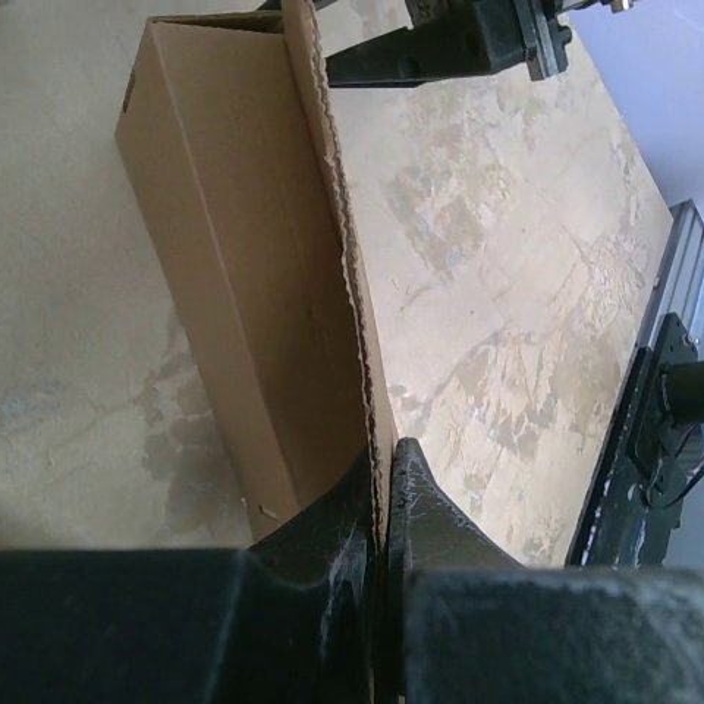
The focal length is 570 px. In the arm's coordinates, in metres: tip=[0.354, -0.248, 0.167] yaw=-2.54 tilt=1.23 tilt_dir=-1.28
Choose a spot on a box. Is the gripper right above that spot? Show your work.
Box: at (226, 131)
Spot straight below the gripper: (181, 481)
Error right in the picture: about -0.038 m (as if seen from straight overhead; perspective puts the point's pixel right of the landing spot)
Error up in the picture: about 0.100 m
Picture right, in the arm's axes = (cos(yaw), sin(yaw)) = (cos(-2.54), sin(-2.54)) = (-0.824, -0.566)
Picture up, in the arm's axes = (-sin(yaw), cos(yaw)) = (0.566, -0.824)
Move = error right * picture right + error up * picture up = -0.038 * (-0.824, -0.566) + 0.100 * (0.566, -0.824) = (0.088, -0.061) m
Goal = tip + move = (0.354, -0.248) + (0.088, -0.061) = (0.442, -0.309) m
Length of the move = sqrt(0.088^2 + (-0.061)^2) = 0.107 m
Lined up (within 0.02 m)? 0.107 >= 0.02, so no
